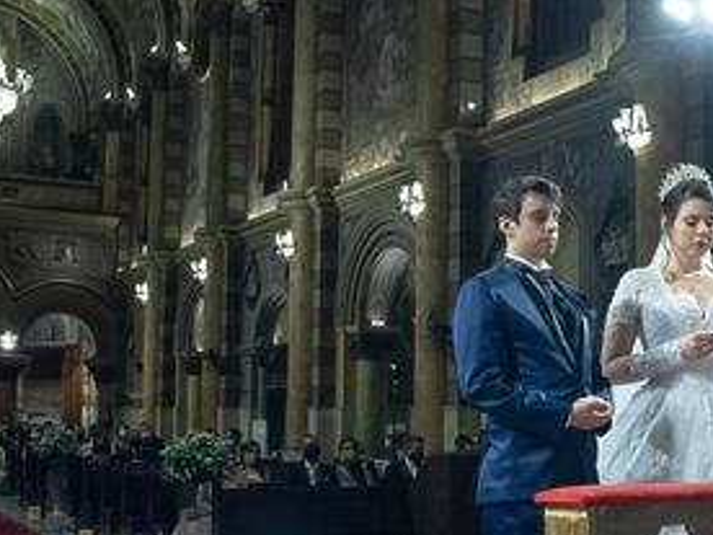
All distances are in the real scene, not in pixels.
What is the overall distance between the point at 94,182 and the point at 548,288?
27.6m

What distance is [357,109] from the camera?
59.5 feet

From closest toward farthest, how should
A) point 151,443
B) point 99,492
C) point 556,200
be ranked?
point 556,200, point 99,492, point 151,443

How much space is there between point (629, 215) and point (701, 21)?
2.38 metres

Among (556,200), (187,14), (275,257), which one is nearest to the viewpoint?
(556,200)

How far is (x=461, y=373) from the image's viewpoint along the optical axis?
11.2 feet

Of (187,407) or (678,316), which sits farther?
(187,407)

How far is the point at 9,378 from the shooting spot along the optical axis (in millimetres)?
27972

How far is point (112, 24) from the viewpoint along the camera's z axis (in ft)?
96.0

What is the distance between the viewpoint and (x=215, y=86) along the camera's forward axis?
23236 mm

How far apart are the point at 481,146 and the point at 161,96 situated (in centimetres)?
1381

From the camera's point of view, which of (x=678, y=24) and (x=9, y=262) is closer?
(x=678, y=24)

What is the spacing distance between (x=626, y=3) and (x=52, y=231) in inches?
816

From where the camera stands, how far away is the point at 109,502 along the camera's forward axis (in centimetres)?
1205

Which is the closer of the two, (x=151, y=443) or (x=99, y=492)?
(x=99, y=492)

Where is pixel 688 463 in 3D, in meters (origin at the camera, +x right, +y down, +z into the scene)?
(1.08, 0.64, 3.56)

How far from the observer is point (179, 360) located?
24845 mm

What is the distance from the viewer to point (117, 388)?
29.0 m

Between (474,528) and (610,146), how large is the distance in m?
5.85

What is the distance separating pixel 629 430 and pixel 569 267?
9.24 metres

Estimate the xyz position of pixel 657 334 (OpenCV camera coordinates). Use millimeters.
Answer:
(1013, 224, 3733)

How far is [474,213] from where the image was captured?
14.7 metres

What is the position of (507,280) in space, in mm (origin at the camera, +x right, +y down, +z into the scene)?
(465, 40, 3467)
